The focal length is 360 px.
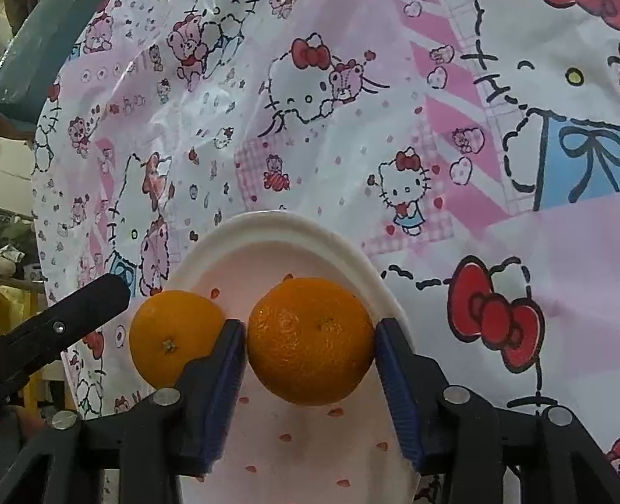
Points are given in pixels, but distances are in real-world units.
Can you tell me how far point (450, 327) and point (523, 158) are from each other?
72 millimetres

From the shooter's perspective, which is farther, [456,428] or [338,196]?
[338,196]

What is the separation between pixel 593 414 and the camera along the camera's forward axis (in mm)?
83

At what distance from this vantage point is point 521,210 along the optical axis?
117 mm

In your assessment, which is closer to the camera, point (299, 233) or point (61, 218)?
point (299, 233)

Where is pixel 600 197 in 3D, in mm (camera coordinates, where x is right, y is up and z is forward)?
(103, 18, 96)

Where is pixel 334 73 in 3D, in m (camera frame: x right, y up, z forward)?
(0.014, 0.102, 0.187)

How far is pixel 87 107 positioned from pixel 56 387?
166.1 cm

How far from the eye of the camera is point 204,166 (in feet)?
0.761

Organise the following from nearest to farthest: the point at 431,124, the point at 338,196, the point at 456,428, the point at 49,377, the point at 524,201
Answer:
the point at 456,428 → the point at 524,201 → the point at 431,124 → the point at 338,196 → the point at 49,377

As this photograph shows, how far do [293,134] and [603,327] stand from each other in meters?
0.179

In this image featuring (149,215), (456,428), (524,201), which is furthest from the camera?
(149,215)

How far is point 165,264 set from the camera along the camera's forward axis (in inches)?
9.73

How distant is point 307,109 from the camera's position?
0.634 feet

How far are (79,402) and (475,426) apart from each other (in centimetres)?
37.0

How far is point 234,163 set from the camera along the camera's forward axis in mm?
207

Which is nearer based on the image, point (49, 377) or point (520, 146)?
point (520, 146)

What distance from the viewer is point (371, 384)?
149 mm

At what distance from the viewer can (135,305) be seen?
0.846 ft

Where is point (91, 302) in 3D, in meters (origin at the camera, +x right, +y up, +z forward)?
(-0.094, -0.023, 0.134)

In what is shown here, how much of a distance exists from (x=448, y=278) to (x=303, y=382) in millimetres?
71

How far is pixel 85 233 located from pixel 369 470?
0.336 metres

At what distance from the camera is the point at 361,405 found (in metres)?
0.150
